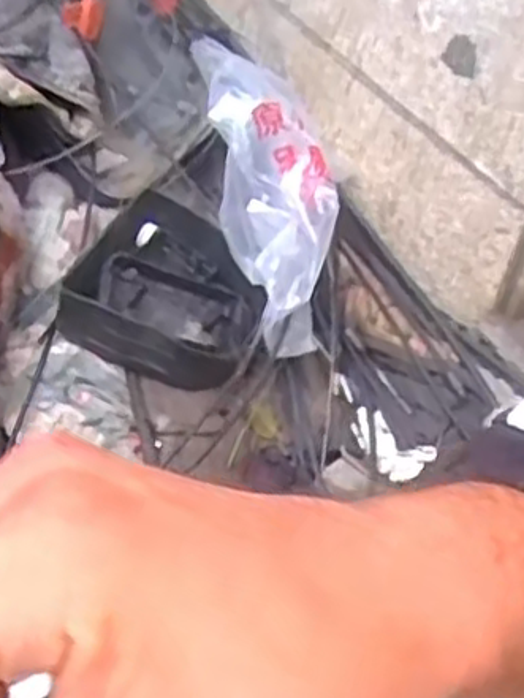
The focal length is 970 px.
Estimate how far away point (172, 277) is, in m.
1.06
